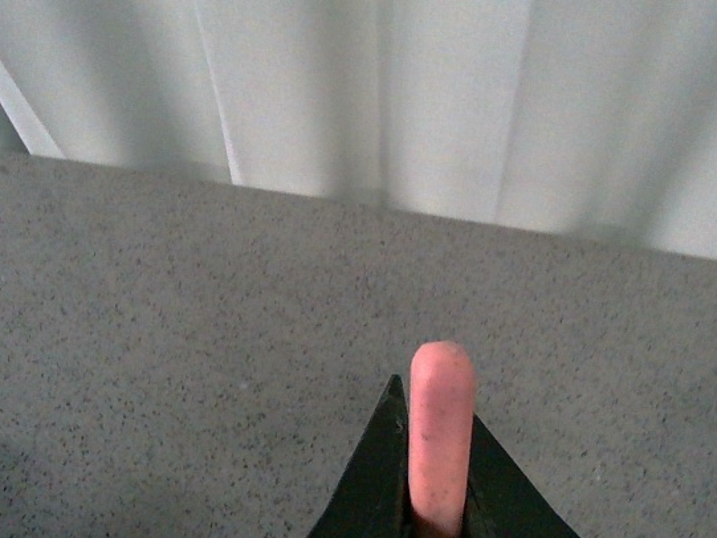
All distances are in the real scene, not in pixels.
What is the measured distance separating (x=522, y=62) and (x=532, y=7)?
1.25 inches

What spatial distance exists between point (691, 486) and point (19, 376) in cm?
39.1

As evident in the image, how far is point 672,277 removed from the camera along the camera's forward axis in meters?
0.36

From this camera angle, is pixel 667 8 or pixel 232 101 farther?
pixel 232 101

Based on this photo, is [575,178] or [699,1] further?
[575,178]

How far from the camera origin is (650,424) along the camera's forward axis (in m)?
0.29

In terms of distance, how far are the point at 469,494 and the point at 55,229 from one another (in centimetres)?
43.3

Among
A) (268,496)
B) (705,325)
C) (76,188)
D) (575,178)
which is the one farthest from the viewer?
(76,188)

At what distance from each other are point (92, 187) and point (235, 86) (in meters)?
0.17

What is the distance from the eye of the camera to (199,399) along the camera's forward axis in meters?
0.31

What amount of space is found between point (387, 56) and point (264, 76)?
84 millimetres

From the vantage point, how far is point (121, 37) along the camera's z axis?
0.41m

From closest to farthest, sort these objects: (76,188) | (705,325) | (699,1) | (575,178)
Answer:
(699,1) → (705,325) → (575,178) → (76,188)

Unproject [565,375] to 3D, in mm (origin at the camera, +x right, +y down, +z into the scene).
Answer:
(125, 64, 316)

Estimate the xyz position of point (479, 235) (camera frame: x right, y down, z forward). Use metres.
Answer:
(0.090, -0.025, 0.396)

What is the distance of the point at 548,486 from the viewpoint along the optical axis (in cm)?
27.4

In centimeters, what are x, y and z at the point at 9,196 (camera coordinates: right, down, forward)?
(-29.5, -6.1, 44.3)

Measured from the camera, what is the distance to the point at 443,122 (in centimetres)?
35.2

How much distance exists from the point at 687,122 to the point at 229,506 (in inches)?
14.15

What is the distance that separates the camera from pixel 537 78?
31.0cm

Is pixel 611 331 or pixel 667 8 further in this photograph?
pixel 611 331

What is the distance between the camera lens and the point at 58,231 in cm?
41.3

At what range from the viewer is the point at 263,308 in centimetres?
35.6
